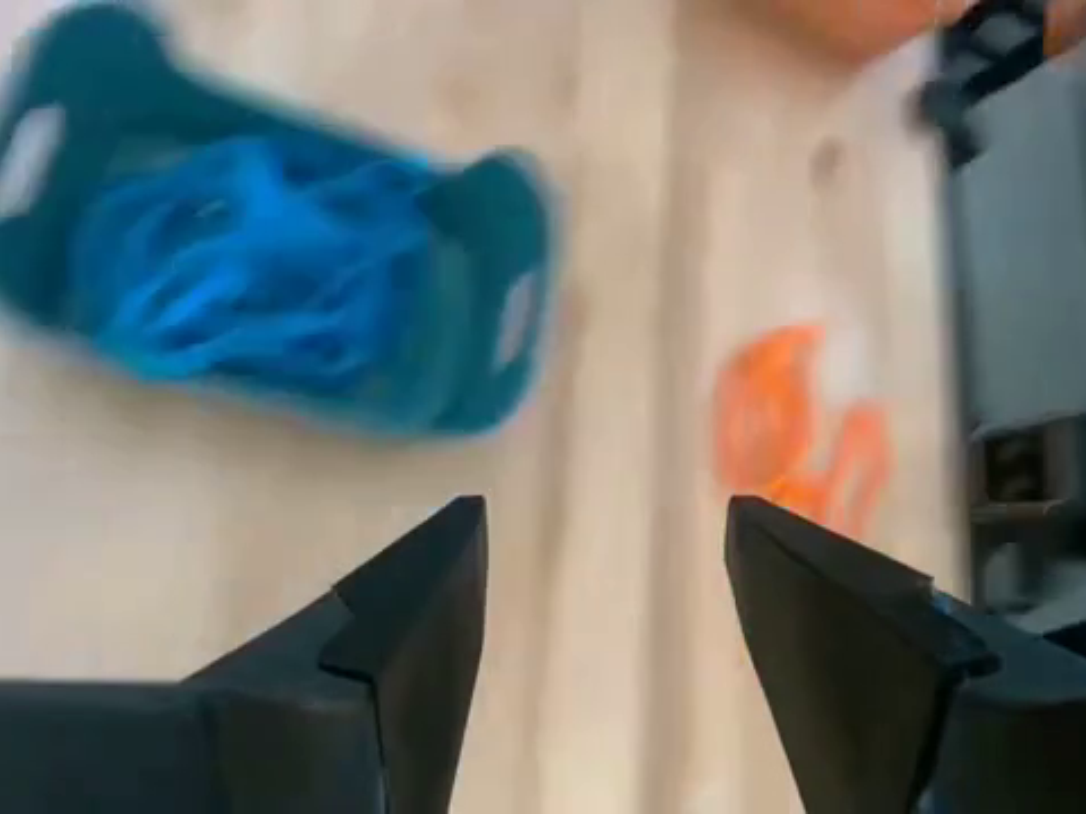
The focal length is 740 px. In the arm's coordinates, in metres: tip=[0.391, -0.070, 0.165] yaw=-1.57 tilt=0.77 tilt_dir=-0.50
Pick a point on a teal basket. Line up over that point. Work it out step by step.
Teal basket: pixel (100, 114)
Where the gripper would land: (370, 602)
Offset right in the image ≈ -0.101 m
Offset up in the image ≈ 0.138 m
Image right, in the arm's axes = (cos(yaw), sin(yaw)) = (cos(-1.57), sin(-1.57)) = (0.001, -1.000)
Image up, in the arm's axes = (-sin(yaw), cos(yaw)) = (1.000, 0.001)
Move = offset right × image right + offset up × image up = -0.101 × (0.001, -1.000) + 0.138 × (1.000, 0.001) = (0.138, 0.101) m
New position = tip + move = (0.391, -0.070) + (0.138, 0.101) = (0.529, 0.031) m
Distance to move = √(0.138² + 0.101²) = 0.171 m
Lined up before moving (within 0.02 m)? 0.171 ≥ 0.02, so no
